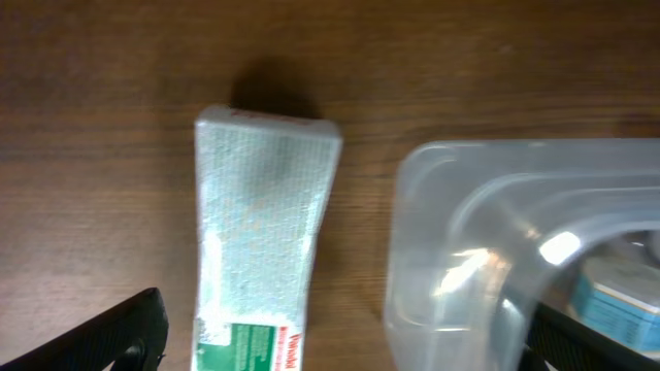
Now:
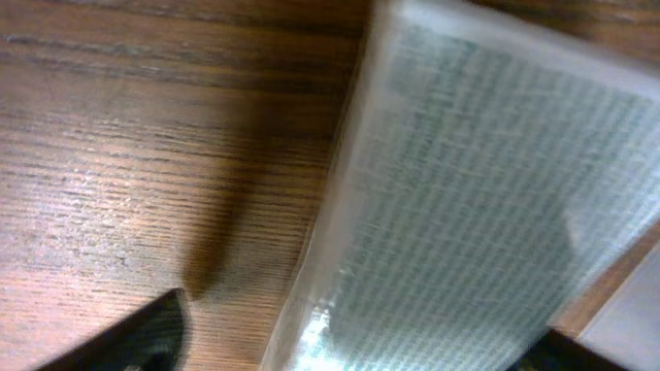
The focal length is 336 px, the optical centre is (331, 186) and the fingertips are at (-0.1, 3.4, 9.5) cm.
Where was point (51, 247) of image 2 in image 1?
[69, 257]
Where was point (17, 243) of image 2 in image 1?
[50, 257]
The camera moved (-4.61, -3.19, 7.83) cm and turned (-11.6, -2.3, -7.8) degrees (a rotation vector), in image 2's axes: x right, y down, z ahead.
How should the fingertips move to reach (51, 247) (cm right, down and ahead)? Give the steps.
In image 1: (69, 257)
Lens distortion: small
Corrected for the turn = (69, 257) rotated by (11.6, 2.3, 7.8) degrees = (90, 153)
Disparity in y = 153 - 247 = -94 px
Pixels from centre = 153 - 186 = -33 px
Depth = (focal length × move down - pixels from centre × move ahead) / disparity = (336 × (-3.19) - (-33) × 7.83) / (-94) = (-1071.84 - (-258.39)) / (-94) = -813.45 / (-94) = 8.7 cm
Right of the camera = (x - centre x) × depth / focal length = (51 - 331) × 8.7 / 336 = -7.2 cm
Down from the camera = (y - centre y) × depth / focal length = (247 - 186) × 8.7 / 336 = 1.6 cm
Offset = (right, down, depth) - fingertips = (-7.2, 1.6, 8.7) - (-0.1, 3.4, 9.5) = (-7.1, -1.8, -0.8) cm
Between the fingers? no
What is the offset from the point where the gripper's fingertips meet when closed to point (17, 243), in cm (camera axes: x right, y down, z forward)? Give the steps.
In image 1: (50, 257)
Lens distortion: small
Corrected for the turn = (50, 257) rotated by (11.6, 2.3, 7.8) degrees = (73, 151)
Disparity in y = 151 - 243 = -92 px
Pixels from centre = 151 - 186 = -35 px
Depth = (focal length × move down - pixels from centre × move ahead) / disparity = (336 × (-3.19) - (-35) × 7.83) / (-92) = (-1071.84 - (-274.05)) / (-92) = -797.79 / (-92) = 8.7 cm
Right of the camera = (x - centre x) × depth / focal length = (17 - 331) × 8.7 / 336 = -8.1 cm
Down from the camera = (y - centre y) × depth / focal length = (243 - 186) × 8.7 / 336 = 1.5 cm
Offset = (right, down, depth) - fingertips = (-8.1, 1.5, 8.7) - (-0.1, 3.4, 9.5) = (-8.0, -1.9, -0.8) cm
Between the fingers? no
